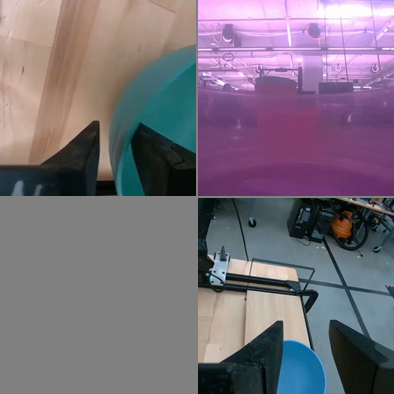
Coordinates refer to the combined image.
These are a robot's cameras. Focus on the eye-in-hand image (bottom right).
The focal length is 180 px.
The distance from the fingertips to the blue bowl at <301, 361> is 325 mm.
